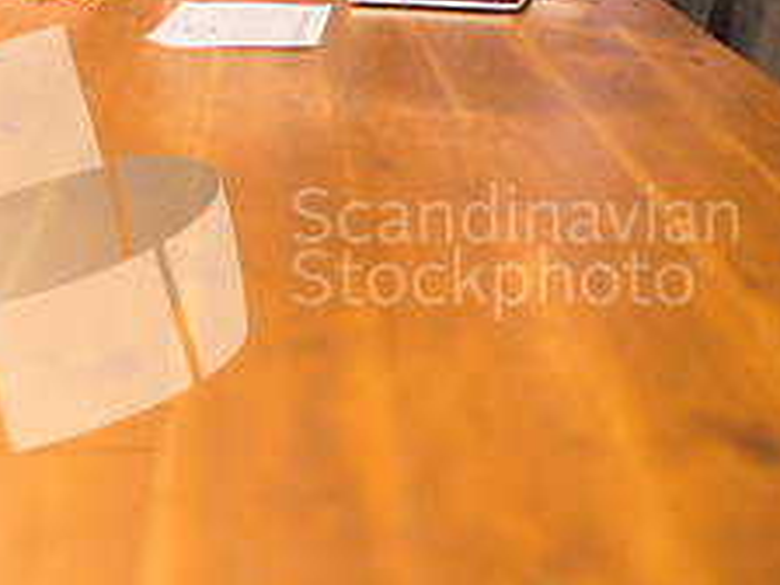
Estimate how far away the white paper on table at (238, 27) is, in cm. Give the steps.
Endpoints: (157, 25), (326, 24)
Physical size ≈ 20.2 cm
Size in the image = √((326 - 157)² + (25 - 24)²) = 169 px
Focal length ≈ 1260 px
Distance = focal length · physical size / size in the image = 1260 · 20.2 / 169 = 150.6 cm
